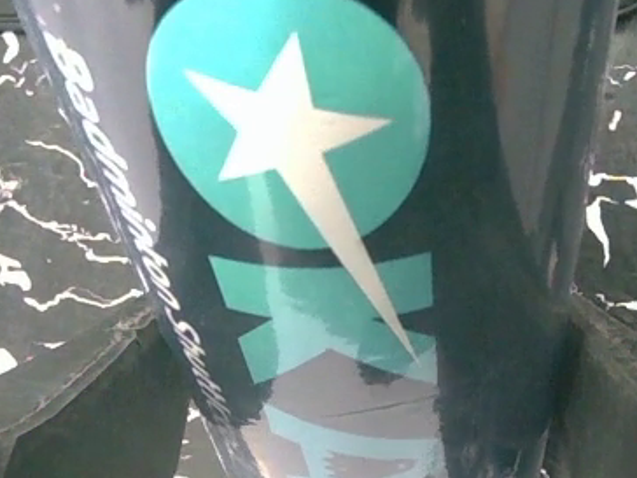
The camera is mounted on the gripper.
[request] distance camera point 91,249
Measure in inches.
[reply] 14.1 in.
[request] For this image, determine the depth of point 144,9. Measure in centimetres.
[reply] 6.2 cm.
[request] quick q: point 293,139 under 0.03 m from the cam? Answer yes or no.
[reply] No.
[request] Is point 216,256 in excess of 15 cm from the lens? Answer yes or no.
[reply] No.
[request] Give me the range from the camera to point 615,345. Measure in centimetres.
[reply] 10.0 cm.
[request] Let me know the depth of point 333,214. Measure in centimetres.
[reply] 7.4 cm.
